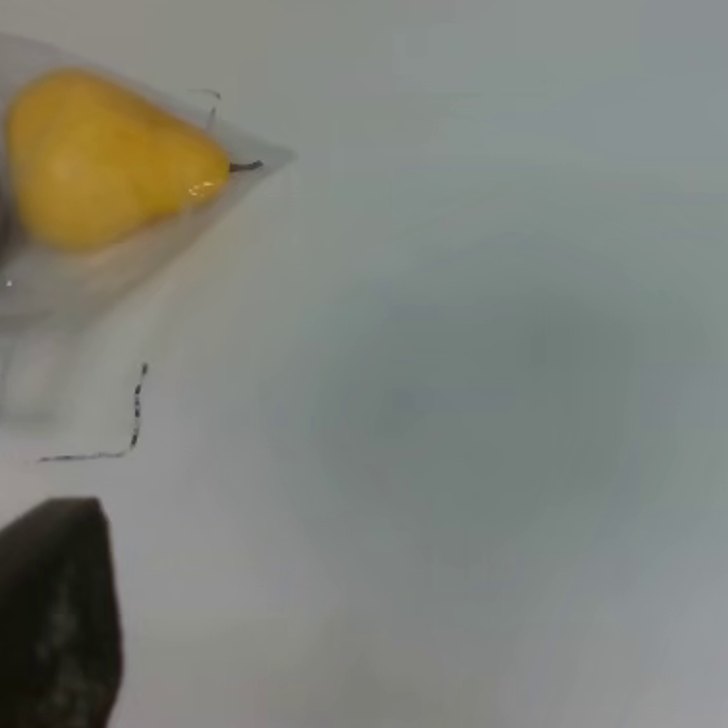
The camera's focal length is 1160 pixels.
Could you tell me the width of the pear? 7.5 centimeters
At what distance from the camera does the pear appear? 49.5 centimeters
